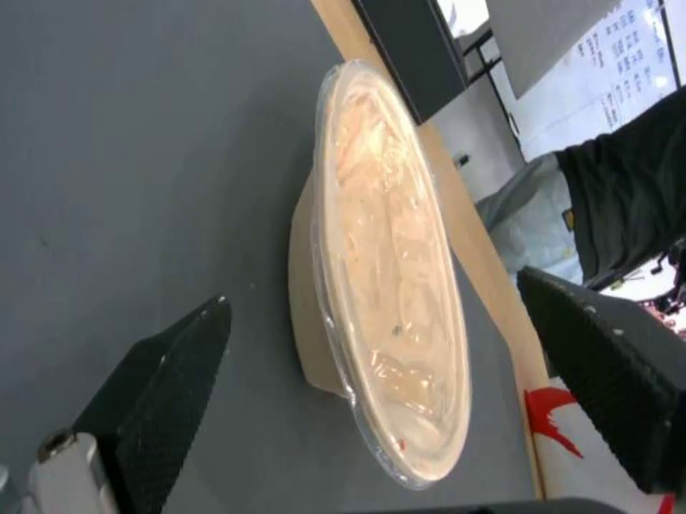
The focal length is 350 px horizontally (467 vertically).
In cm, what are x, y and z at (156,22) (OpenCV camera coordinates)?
(-9.9, -9.5, 18.2)

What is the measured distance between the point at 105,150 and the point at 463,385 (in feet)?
0.670

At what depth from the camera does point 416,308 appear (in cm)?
23.1

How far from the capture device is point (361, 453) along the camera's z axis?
0.704ft

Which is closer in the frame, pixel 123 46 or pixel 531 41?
pixel 123 46

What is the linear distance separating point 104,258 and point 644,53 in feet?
8.520

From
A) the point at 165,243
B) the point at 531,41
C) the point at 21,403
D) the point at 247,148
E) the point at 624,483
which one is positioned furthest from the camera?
the point at 531,41

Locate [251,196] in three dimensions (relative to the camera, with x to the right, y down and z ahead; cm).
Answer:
(-5.4, -2.9, 20.3)

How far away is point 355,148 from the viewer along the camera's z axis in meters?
0.238

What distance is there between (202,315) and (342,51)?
0.356 metres

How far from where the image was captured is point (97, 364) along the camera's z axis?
117mm

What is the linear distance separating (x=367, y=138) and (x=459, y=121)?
2.419 m

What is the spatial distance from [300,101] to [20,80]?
0.606 ft

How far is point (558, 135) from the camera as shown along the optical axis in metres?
2.130

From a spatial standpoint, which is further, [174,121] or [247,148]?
[247,148]

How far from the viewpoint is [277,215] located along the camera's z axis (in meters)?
0.218

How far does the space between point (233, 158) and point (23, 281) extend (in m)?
0.111

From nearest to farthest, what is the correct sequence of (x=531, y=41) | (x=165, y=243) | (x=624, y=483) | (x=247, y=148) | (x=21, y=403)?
(x=21, y=403)
(x=165, y=243)
(x=247, y=148)
(x=624, y=483)
(x=531, y=41)

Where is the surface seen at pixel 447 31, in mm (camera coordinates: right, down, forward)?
(150, -248, 495)

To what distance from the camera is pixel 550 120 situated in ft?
6.925

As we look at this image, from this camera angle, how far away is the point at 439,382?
0.662 feet

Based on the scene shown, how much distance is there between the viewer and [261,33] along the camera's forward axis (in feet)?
0.872

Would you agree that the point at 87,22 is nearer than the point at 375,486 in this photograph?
Yes
